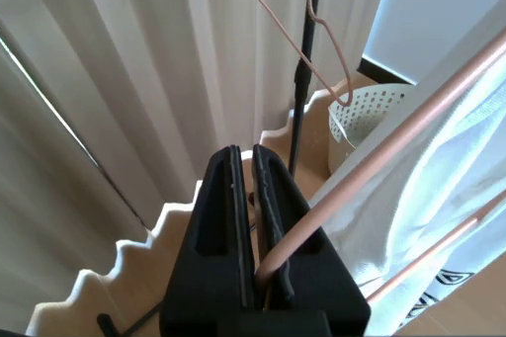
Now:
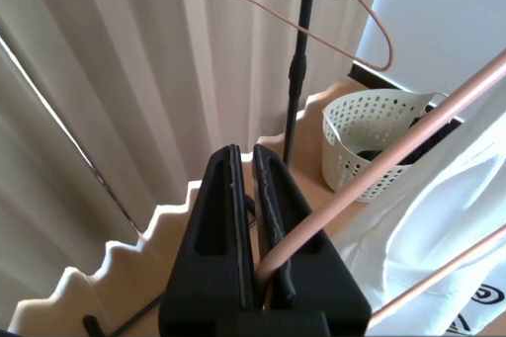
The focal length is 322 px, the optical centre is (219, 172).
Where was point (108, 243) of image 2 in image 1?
[118, 242]
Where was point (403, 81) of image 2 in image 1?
[412, 75]
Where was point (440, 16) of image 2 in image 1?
[448, 8]
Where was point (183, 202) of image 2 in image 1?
[190, 200]
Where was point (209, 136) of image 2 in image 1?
[215, 132]
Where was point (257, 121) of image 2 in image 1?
[262, 117]
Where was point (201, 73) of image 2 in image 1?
[206, 73]
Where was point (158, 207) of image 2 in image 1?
[166, 204]
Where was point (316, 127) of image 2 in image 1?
[322, 123]
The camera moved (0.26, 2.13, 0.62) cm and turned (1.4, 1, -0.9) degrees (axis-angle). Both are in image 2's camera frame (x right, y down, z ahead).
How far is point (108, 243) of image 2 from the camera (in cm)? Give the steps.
Match in image 1: (118, 242)
Lens distortion: small
Without the rotation = (118, 242) rotated by (-1.4, -1, 0.9) degrees = (110, 249)
Parallax in y = 249 - 243 = 6 px, too small to triangulate
Depth ≈ 120.0 cm
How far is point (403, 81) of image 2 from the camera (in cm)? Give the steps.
Match in image 1: (412, 75)
Lens distortion: small
Without the rotation = (412, 75) rotated by (-1.4, -1, 0.9) degrees = (405, 87)
Parallax in y = 87 - 81 = 6 px, too small to triangulate
Depth ≈ 125.1 cm
